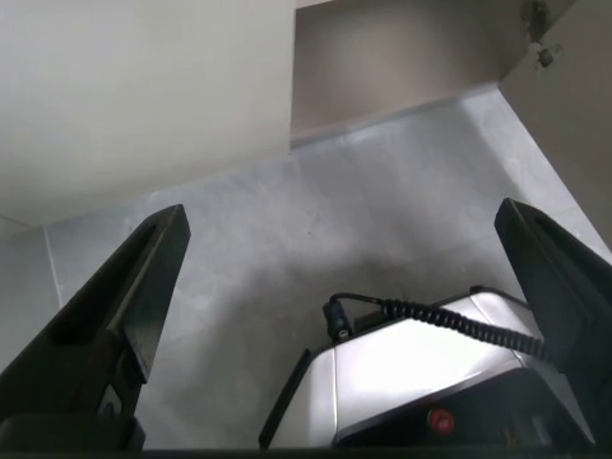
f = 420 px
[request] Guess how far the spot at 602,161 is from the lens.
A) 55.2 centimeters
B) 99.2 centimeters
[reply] A
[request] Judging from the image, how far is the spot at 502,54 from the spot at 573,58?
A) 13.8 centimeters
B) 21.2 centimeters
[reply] A
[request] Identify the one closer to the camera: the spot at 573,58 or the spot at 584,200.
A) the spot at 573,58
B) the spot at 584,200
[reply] A
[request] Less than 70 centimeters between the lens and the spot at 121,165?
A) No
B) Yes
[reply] B
